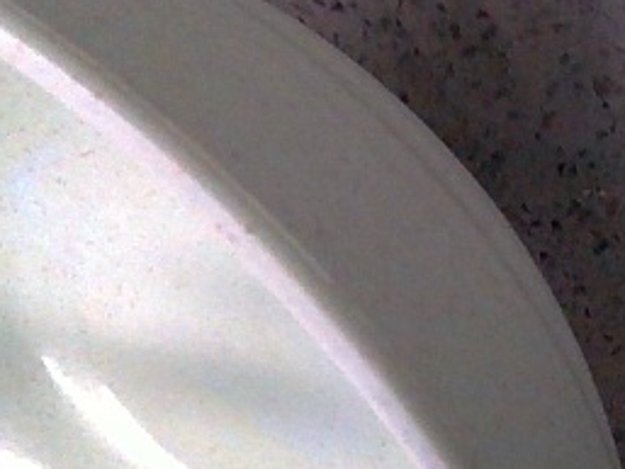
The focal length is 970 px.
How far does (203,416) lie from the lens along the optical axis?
0.478 ft

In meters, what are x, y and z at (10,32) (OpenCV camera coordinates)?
(-0.017, -0.011, 0.058)

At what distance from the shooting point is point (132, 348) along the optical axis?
147 mm

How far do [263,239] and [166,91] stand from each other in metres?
0.01

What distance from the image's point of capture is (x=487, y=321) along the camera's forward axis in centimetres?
7.0

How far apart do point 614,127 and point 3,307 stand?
0.10 metres

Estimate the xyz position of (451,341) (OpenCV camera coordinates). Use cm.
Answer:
(0.9, 0.7, 6.3)

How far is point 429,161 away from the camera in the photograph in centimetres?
8.0

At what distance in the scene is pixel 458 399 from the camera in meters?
0.06

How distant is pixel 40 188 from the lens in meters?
0.14

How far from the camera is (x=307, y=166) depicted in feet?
0.21

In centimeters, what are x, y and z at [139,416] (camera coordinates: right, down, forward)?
(-2.5, 2.7, 15.1)

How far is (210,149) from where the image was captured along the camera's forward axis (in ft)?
0.19

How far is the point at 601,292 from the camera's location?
0.479 ft
